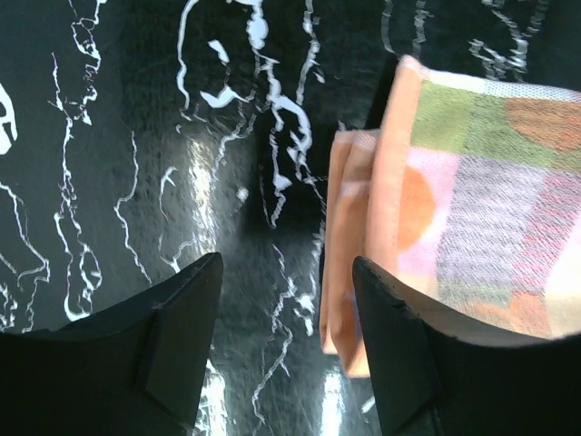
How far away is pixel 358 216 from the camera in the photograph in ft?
0.556

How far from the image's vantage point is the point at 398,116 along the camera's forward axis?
0.162m

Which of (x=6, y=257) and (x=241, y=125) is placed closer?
(x=241, y=125)

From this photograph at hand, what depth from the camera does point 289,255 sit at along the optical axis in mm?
192

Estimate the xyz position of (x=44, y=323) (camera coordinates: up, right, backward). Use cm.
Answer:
(-6.0, -14.6, -20.6)

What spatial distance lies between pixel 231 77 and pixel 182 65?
0.024m

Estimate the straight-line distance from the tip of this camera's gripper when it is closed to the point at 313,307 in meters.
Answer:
0.062

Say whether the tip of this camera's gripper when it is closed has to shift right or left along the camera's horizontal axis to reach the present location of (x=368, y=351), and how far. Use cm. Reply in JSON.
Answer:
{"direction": "right", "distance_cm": 3.0}

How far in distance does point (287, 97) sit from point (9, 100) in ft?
0.440

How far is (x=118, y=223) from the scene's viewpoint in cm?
18.7

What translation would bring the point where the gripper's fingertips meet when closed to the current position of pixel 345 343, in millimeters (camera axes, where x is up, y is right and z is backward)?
(-41, 28, -25)

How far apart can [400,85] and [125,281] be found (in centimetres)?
17.6

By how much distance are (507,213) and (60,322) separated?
0.256 metres

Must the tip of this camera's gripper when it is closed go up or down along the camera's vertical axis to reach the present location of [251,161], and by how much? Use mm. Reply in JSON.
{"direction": "up", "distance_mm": 49}

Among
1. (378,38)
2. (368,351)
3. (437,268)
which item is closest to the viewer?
(368,351)

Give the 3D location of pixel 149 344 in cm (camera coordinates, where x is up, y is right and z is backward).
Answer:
(-2.7, -3.1, -7.6)

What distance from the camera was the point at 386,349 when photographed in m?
0.103

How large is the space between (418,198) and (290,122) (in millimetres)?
74

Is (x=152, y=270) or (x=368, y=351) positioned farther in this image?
(x=152, y=270)

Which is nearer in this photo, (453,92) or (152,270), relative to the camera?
(453,92)

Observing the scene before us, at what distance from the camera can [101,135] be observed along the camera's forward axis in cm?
17.4

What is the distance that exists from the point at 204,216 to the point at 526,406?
0.161 meters

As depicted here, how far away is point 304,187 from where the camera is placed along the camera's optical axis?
0.595ft

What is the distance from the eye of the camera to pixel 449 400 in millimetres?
64

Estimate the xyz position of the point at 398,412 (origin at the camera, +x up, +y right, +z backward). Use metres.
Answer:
(-0.051, 0.028, -0.093)

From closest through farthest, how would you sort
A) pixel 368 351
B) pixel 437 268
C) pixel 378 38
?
1. pixel 368 351
2. pixel 378 38
3. pixel 437 268

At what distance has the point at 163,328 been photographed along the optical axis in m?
0.084
